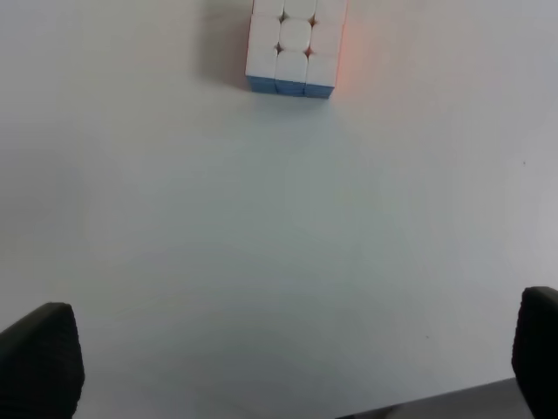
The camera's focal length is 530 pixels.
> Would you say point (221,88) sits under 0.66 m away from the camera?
yes
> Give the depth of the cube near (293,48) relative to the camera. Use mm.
roughly 320 mm
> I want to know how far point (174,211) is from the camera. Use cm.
roughly 38.2 cm
